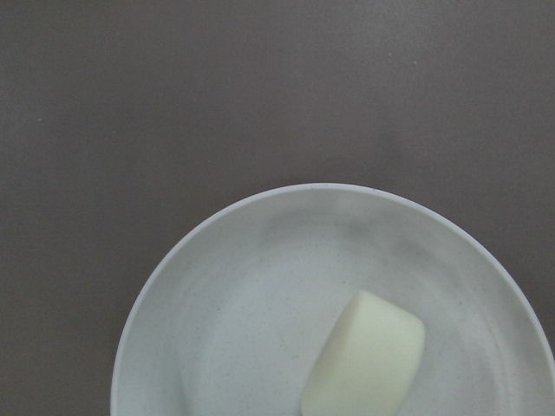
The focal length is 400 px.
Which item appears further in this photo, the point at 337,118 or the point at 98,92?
the point at 98,92

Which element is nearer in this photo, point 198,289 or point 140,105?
point 198,289

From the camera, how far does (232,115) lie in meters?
0.239

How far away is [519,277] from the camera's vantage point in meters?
0.207

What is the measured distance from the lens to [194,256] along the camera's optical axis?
0.210 m

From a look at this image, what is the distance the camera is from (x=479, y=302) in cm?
20.0

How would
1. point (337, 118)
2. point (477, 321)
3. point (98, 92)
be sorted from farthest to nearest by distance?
1. point (98, 92)
2. point (337, 118)
3. point (477, 321)

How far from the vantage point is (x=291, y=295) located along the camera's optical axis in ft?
0.717

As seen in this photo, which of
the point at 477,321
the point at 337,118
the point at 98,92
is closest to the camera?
the point at 477,321

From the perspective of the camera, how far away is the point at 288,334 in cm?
21.6

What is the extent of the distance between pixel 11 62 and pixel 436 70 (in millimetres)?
267

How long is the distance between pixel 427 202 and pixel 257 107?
0.111m

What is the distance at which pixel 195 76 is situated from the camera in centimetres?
24.5

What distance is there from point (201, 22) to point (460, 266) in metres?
0.206

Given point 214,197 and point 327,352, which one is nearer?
point 327,352

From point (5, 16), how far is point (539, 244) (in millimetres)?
357

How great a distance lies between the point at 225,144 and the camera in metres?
0.237

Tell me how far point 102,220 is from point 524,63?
0.844ft

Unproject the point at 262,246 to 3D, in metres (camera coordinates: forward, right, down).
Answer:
(0.218, -0.009, 0.022)

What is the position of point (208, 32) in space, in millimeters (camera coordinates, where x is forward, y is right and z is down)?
(248, -43, -108)

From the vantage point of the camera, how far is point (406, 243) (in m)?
0.207

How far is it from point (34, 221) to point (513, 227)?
274 millimetres

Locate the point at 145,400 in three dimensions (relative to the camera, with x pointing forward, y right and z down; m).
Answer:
(0.203, -0.068, 0.099)
